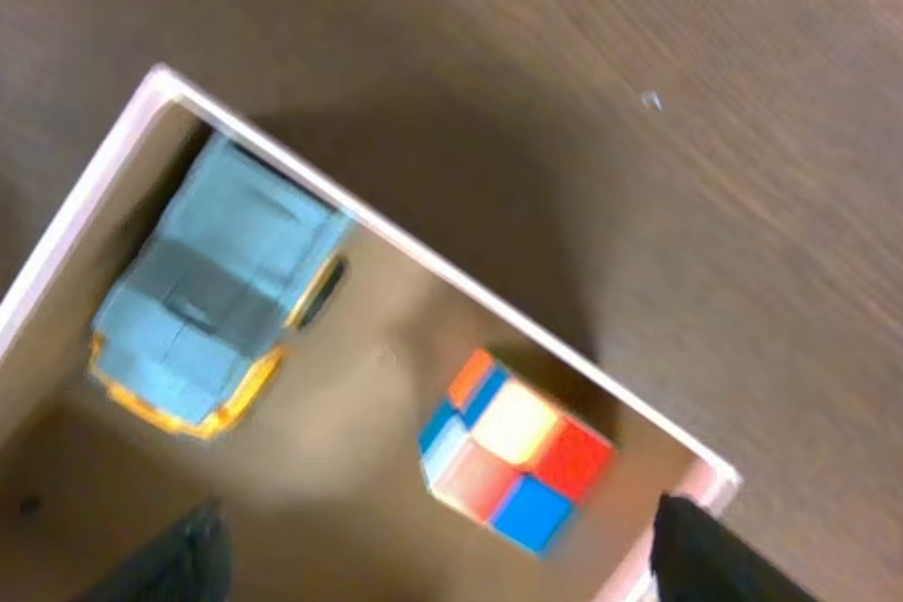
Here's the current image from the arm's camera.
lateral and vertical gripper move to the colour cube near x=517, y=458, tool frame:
1.2in to the right, 2.9in down.
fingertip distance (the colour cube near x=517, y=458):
5.4in.
